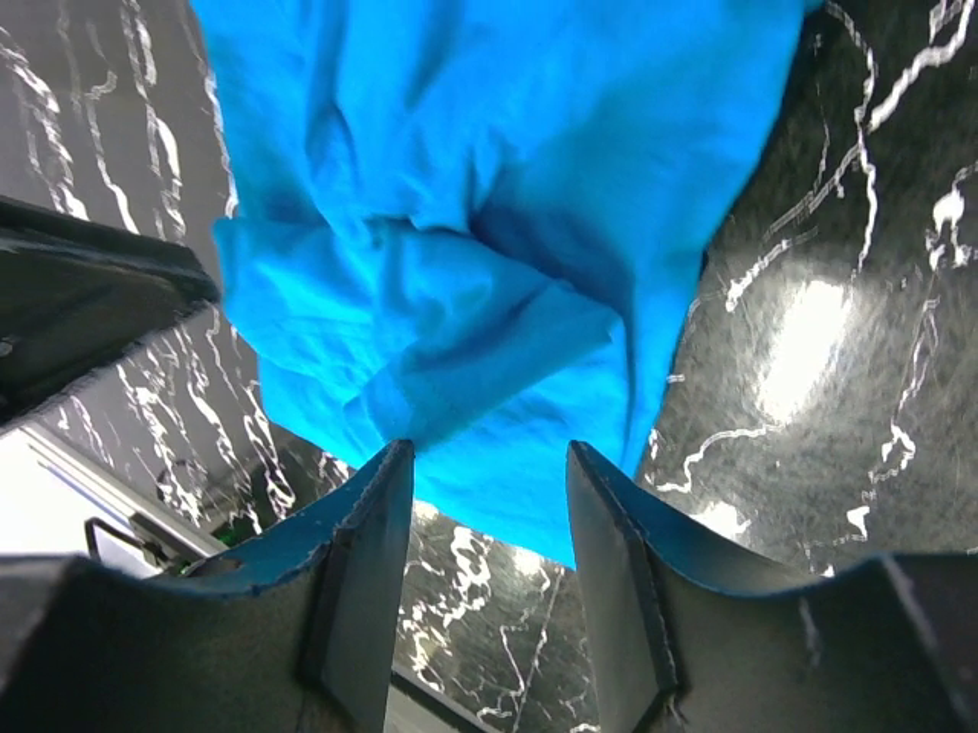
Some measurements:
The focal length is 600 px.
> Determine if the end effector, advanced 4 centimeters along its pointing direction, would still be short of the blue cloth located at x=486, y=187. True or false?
true
